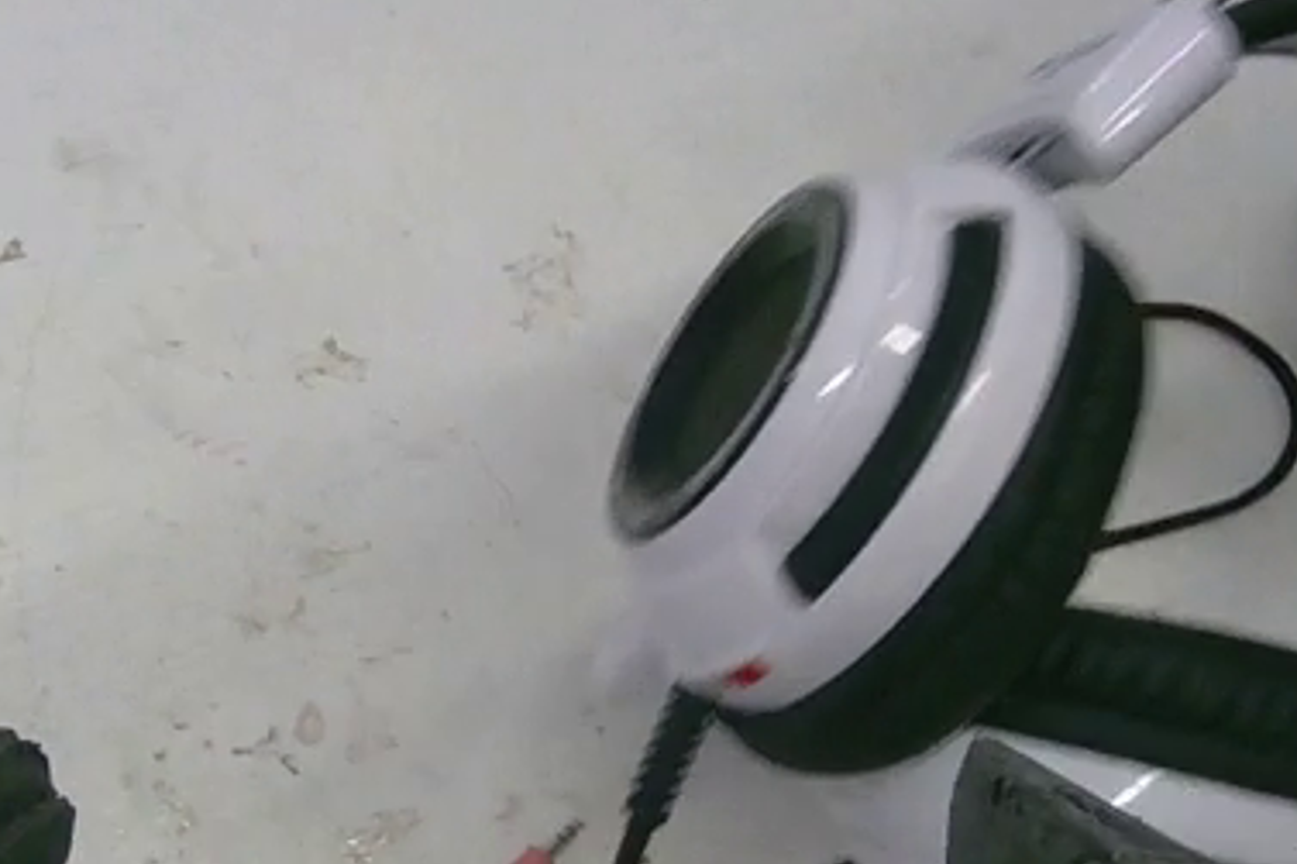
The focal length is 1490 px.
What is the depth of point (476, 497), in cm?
41.4
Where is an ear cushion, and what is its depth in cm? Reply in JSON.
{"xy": [961, 645], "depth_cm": 21.6}
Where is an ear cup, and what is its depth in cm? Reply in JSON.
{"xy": [1185, 697], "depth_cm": 23.2}
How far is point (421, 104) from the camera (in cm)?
45.8
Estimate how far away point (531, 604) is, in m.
0.41
